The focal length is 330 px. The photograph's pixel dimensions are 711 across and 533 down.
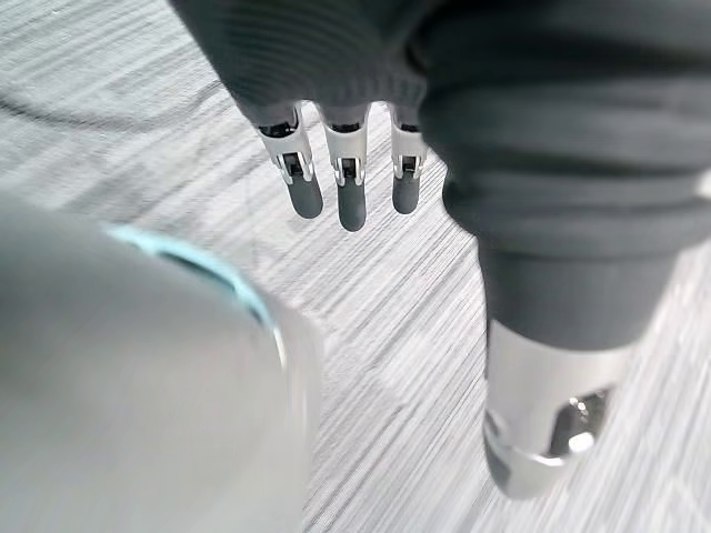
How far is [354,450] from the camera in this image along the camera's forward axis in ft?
1.843

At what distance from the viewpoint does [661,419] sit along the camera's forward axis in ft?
3.494

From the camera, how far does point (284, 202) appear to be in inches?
22.03

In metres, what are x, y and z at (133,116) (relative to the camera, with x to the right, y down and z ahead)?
(-0.324, -0.226, 0.470)

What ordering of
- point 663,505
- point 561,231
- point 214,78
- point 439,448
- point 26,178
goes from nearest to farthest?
point 561,231, point 26,178, point 214,78, point 439,448, point 663,505

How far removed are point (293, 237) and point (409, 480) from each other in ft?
1.574

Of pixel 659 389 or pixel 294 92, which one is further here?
pixel 659 389

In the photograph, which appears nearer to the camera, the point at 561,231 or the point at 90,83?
the point at 561,231

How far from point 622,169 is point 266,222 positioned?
1.773 feet

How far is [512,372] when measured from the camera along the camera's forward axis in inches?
2.68

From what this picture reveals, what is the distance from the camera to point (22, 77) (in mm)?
416

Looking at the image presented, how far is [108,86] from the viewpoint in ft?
1.509

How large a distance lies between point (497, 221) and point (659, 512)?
58.94 inches

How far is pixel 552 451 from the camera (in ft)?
0.243

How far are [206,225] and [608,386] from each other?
1.738ft

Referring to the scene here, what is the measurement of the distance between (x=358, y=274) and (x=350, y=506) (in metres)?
0.385

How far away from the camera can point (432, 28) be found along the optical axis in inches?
1.66

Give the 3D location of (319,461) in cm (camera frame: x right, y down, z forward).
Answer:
(-7.1, 29.5, 53.2)

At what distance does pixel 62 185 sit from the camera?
0.426 meters

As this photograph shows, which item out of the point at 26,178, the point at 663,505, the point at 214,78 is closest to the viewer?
the point at 26,178

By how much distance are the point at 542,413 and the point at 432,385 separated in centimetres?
61.9

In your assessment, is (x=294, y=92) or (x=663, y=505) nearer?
(x=294, y=92)

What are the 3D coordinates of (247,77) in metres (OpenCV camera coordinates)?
(-0.022, -0.037, 0.062)
